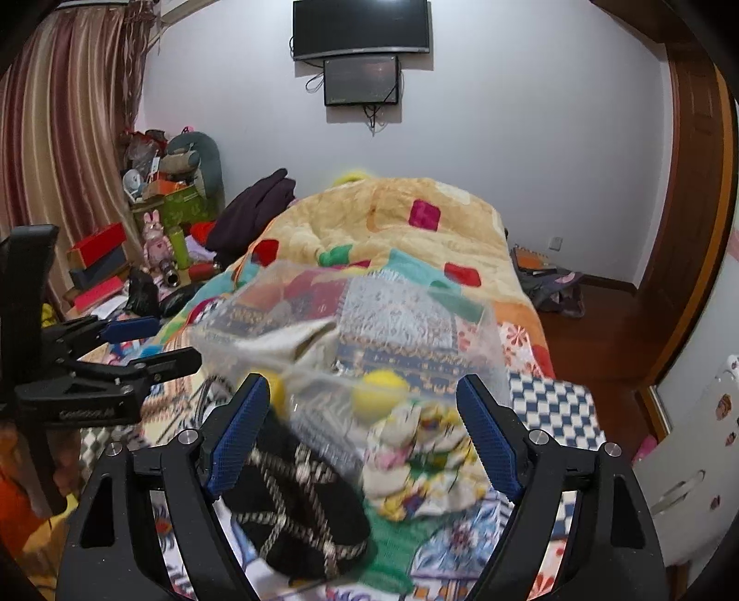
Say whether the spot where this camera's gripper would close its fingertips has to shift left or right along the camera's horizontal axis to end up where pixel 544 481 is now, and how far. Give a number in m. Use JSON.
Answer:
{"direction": "right", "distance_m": 0.046}

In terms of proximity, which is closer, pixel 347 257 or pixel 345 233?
pixel 347 257

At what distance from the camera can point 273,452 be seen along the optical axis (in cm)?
13.5

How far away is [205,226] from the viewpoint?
110.7 centimetres

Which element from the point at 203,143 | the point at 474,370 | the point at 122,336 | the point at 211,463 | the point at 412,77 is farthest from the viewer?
the point at 203,143

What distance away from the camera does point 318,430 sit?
190 millimetres

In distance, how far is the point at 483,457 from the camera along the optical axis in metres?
0.080

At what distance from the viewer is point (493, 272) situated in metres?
0.644

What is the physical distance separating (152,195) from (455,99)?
1749mm

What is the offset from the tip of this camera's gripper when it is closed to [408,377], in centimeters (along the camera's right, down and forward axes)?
(4.8, 3.6, 15.8)

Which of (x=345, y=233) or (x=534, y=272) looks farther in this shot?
(x=534, y=272)

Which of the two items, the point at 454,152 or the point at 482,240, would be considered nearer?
the point at 482,240

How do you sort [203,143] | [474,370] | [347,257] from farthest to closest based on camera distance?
[203,143] > [347,257] > [474,370]

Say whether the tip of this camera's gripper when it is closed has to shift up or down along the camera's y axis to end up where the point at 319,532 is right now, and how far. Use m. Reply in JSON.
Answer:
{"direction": "down", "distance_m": 0.080}

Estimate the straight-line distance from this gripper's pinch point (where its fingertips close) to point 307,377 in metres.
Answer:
0.073

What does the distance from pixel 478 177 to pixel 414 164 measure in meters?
0.368

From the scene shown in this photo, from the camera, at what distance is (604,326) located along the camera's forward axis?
1197mm

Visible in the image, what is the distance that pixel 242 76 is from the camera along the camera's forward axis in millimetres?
1206

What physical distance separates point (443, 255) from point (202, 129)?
71.98 inches

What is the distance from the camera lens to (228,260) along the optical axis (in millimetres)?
917

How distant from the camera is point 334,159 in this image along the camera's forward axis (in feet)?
4.855

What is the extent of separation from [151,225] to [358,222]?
0.873m

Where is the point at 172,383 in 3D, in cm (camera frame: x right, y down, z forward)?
(-20.5, 8.2, 25.3)

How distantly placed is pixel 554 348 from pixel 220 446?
1398 mm

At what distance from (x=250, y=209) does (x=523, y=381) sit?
0.914m

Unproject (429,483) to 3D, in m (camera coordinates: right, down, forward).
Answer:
(0.042, 0.108, 0.148)

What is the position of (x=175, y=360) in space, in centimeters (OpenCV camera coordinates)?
(-11.9, 3.4, 15.3)
